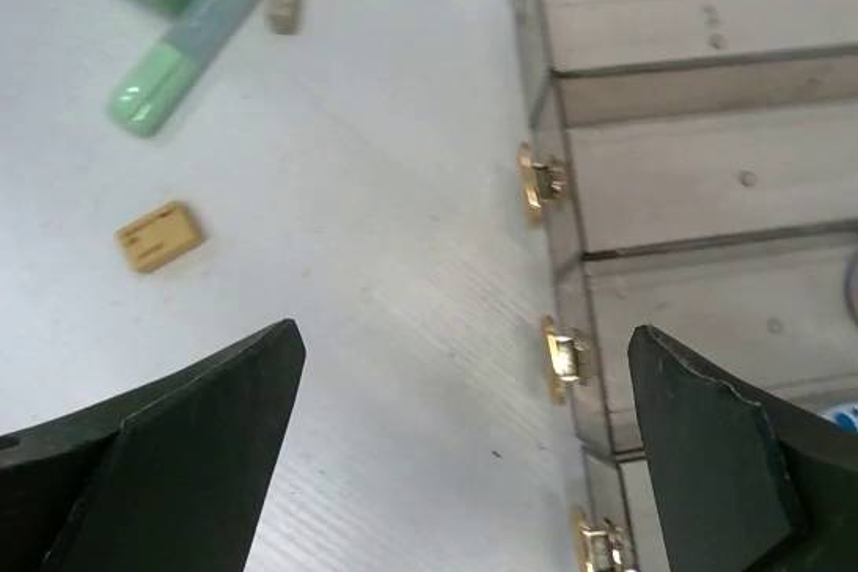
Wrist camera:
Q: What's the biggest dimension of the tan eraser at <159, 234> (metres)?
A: 0.036 m
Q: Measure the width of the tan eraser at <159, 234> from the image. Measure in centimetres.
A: 2.5 cm
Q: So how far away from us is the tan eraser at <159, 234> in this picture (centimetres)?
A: 28.8 cm
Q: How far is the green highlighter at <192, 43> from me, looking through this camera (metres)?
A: 0.302 m
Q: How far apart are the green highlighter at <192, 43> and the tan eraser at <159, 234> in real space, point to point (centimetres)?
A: 9.7 cm
